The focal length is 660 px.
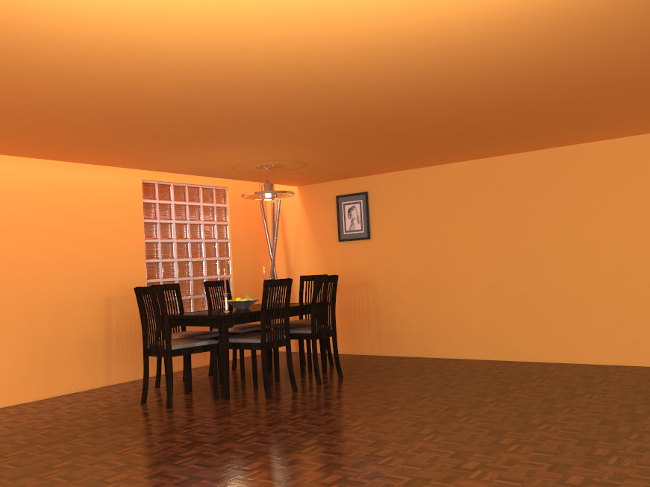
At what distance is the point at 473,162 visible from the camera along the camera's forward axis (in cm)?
574

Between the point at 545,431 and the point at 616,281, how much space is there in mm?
2224

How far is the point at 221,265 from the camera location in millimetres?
6479

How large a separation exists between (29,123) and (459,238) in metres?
3.65

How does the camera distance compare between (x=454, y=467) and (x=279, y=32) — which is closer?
(x=279, y=32)

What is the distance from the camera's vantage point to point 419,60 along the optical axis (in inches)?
111

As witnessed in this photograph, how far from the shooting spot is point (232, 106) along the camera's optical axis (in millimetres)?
3387

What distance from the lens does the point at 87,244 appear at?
5236 mm

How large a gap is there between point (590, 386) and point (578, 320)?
1014 mm

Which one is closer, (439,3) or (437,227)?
(439,3)

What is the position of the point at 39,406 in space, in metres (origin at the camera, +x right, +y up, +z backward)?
(-2.00, -1.14, -4.57)

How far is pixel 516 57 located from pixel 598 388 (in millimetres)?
2399

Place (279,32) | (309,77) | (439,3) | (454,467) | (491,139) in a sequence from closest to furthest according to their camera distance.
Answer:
1. (439,3)
2. (279,32)
3. (454,467)
4. (309,77)
5. (491,139)

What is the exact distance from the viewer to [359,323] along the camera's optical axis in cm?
641

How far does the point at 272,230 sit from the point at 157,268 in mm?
1402

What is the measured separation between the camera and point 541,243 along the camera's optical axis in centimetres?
541

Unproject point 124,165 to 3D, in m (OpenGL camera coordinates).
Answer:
(-1.52, 0.59, -4.97)

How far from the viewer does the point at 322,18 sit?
2273 mm

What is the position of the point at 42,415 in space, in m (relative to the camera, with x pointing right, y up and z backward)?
(-1.83, -1.12, -4.23)

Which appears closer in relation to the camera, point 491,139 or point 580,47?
point 580,47

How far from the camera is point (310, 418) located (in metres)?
3.81

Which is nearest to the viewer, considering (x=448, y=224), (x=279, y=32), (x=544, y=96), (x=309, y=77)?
(x=279, y=32)

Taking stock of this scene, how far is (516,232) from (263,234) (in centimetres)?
268
